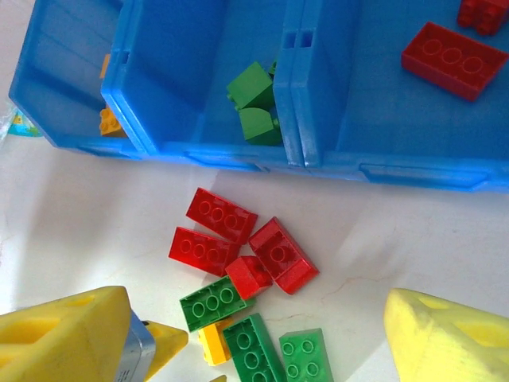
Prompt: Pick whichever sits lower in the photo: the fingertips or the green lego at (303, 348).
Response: The green lego at (303, 348).

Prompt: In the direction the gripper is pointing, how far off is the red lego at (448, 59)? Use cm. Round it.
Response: 19 centimeters.

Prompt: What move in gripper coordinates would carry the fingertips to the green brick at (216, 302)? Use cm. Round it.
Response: Left: 4 centimeters, down: 15 centimeters, forward: 14 centimeters.

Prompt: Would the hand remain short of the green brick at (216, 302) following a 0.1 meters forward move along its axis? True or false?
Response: True.

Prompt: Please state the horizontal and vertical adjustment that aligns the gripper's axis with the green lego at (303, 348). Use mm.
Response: Right: 37 millimeters, down: 145 millimeters.

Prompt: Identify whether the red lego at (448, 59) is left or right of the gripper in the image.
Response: Right.

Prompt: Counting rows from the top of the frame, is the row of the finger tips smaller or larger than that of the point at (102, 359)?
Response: Smaller.

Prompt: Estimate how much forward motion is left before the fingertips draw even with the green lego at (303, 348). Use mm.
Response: 92 millimeters.

